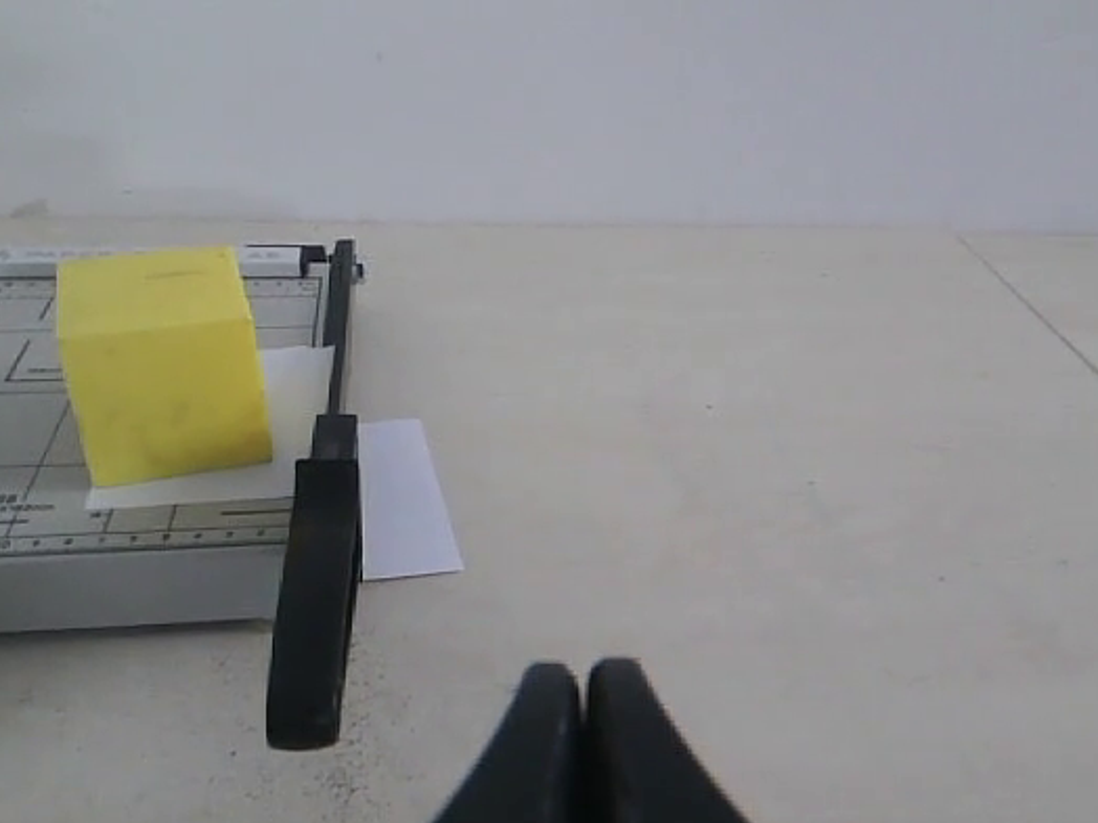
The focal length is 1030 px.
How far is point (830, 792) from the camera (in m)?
0.323
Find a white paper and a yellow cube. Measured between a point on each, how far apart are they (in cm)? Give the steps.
White paper: pixel (294, 371), depth ≈ 43.6 cm
Yellow cube: pixel (160, 357), depth ≈ 34.6 cm
Gap in the image plane ≈ 1.9 cm
Depth gap = 43.6 − 34.6 = 9.0 cm
Total distance = √(gap in the image plane² + depth gap²) = √(1.9² + 9.0²) = 9.2 cm
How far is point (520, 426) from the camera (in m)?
0.481
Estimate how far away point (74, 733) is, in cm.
32.5
